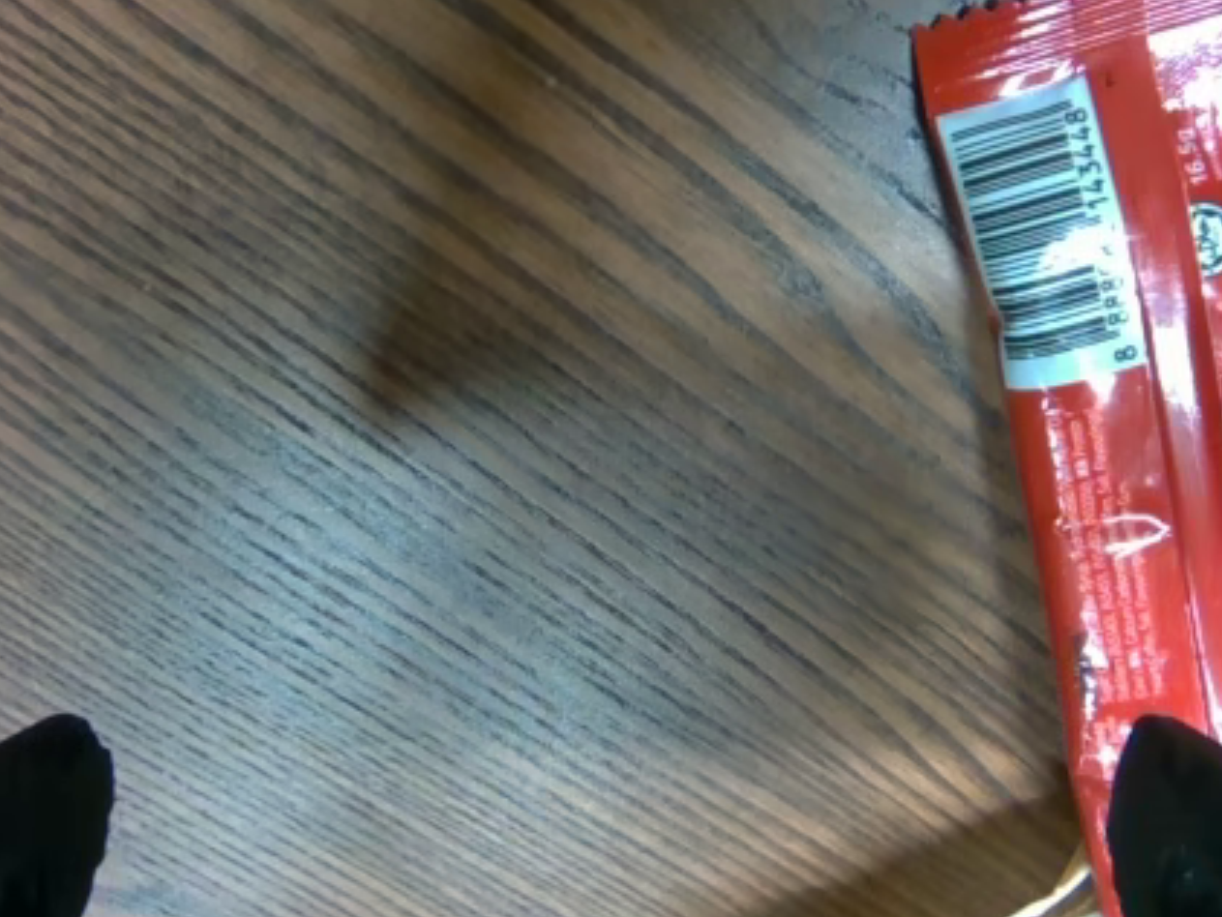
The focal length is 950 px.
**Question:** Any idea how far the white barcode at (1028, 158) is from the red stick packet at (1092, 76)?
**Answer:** Best guess: 1.0 cm.

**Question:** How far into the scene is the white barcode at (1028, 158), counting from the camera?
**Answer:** Maybe 10.3 cm.

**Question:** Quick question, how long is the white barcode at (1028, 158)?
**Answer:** About 3.2 cm, I think.

